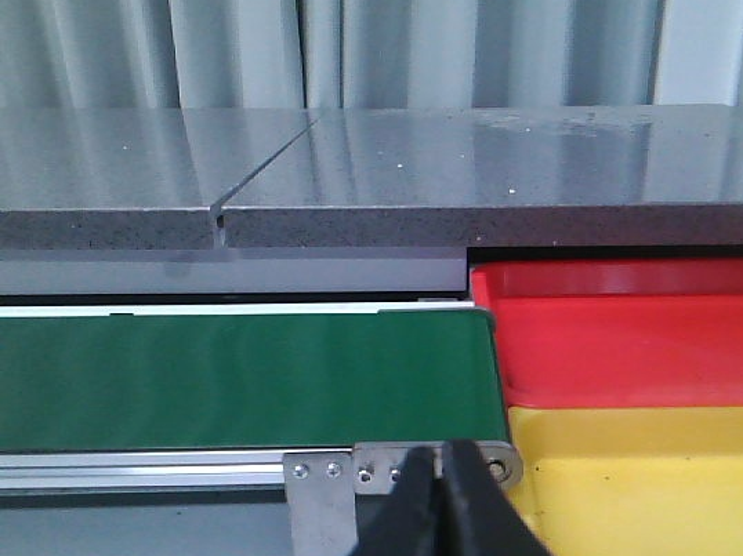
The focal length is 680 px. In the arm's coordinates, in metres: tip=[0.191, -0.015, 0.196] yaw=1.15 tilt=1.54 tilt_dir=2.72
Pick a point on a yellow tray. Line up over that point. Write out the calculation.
Yellow tray: pixel (722, 526)
Where the gripper would land: below the image
Error right in the image ~ 0.135 m
Error up in the image ~ 0.200 m
Image right, in the arm's axes = (cos(yaw), sin(yaw)) = (cos(1.15), sin(1.15)) = (0.408, 0.913)
Image up, in the arm's axes = (-sin(yaw), cos(yaw)) = (-0.913, 0.408)
Move = error right * image right + error up * image up = 0.135 * (0.408, 0.913) + 0.200 * (-0.913, 0.408) = (-0.128, 0.205) m
Target = tip + move = (0.191, -0.015) + (-0.128, 0.205) = (0.063, 0.190) m
Distance to move = sqrt((-0.128)**2 + 0.205**2) = 0.242 m
Lined up already (within 0.02 m)? 0.242 >= 0.02, so no
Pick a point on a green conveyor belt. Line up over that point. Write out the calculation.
Green conveyor belt: pixel (118, 382)
Where the gripper would land: below the image
Error right in the image ~ -0.190 m
Error up in the image ~ 0.241 m
Image right, in the arm's axes = (cos(yaw), sin(yaw)) = (cos(1.15), sin(1.15)) = (0.408, 0.913)
Image up, in the arm's axes = (-sin(yaw), cos(yaw)) = (-0.913, 0.408)
Move = error right * image right + error up * image up = -0.190 * (0.408, 0.913) + 0.241 * (-0.913, 0.408) = (-0.298, -0.075) m
Target = tip + move = (0.191, -0.015) + (-0.298, -0.075) = (-0.107, -0.090) m
Distance to move = sqrt((-0.298)**2 + (-0.075)**2) = 0.307 m
Lined up already (within 0.02 m)? 0.307 >= 0.02, so no
